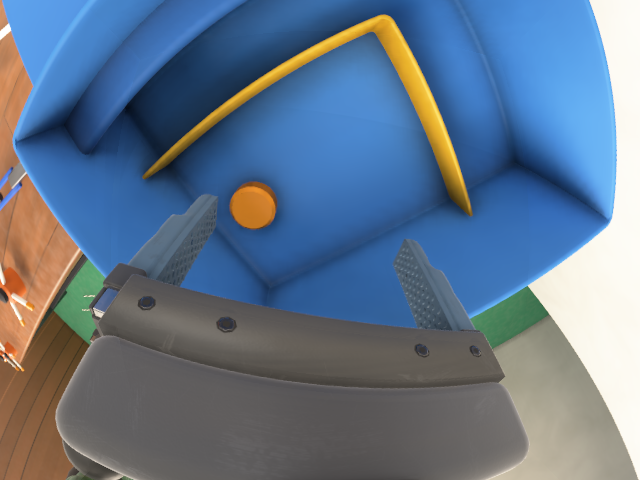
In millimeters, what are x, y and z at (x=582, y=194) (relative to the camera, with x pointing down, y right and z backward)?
(-47, 271, -177)

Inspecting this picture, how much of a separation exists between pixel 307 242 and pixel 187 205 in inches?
6.37

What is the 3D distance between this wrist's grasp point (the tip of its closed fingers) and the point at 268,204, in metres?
0.159

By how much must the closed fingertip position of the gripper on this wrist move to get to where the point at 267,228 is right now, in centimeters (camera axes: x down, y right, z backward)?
(-1.0, -6.3, -18.6)

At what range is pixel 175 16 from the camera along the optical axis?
121 mm

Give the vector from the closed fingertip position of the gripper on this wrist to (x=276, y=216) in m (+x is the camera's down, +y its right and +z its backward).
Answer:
(-0.025, -0.049, -0.178)

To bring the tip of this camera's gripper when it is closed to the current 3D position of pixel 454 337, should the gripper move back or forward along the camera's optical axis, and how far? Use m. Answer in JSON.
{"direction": "back", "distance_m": 0.082}

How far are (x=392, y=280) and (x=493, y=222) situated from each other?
12.9 cm

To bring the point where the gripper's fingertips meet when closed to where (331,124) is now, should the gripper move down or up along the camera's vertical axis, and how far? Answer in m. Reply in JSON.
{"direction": "up", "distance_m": 0.122}

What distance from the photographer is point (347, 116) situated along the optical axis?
268 mm

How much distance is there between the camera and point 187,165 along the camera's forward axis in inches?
11.39

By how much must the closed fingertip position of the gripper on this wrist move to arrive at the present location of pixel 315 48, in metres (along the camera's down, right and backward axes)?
(-0.157, 0.001, -0.033)

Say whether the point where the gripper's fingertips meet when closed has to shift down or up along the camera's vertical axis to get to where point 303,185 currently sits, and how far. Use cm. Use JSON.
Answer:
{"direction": "up", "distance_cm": 6.0}

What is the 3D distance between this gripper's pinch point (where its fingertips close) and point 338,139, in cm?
17.0

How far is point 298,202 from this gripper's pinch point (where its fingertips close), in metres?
0.175

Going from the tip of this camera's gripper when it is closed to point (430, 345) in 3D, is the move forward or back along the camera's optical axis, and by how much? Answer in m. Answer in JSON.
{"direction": "back", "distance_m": 0.086}

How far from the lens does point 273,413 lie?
41 millimetres

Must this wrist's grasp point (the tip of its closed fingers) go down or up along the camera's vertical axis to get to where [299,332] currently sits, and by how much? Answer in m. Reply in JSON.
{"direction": "down", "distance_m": 0.027}

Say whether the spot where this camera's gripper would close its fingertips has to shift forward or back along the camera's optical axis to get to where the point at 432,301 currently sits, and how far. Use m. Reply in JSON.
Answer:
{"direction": "back", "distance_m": 0.040}

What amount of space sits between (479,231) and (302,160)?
211 mm
